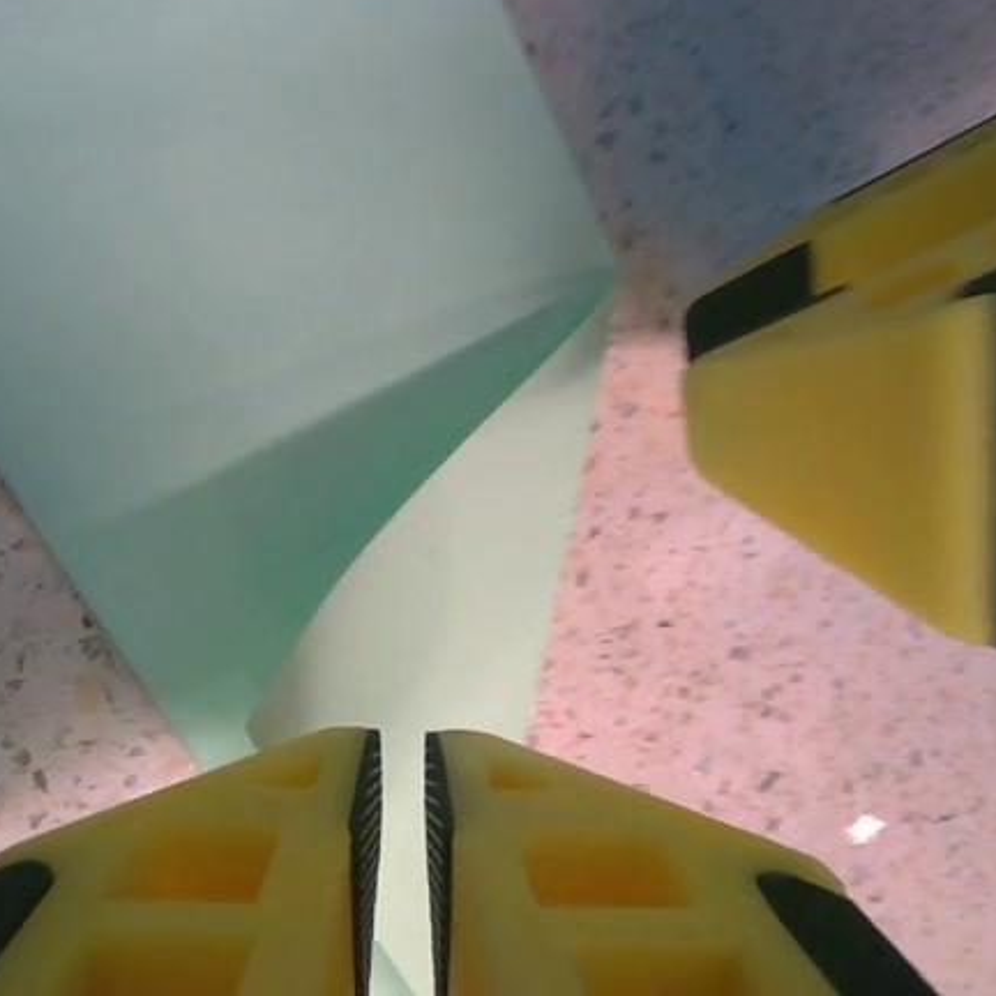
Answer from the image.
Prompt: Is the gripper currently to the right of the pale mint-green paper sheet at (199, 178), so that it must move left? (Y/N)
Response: Y

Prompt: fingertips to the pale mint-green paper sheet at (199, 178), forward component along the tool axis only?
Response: 6.3 cm

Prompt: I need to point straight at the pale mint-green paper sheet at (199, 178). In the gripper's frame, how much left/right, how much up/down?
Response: left 3.0 cm and up 4.8 cm

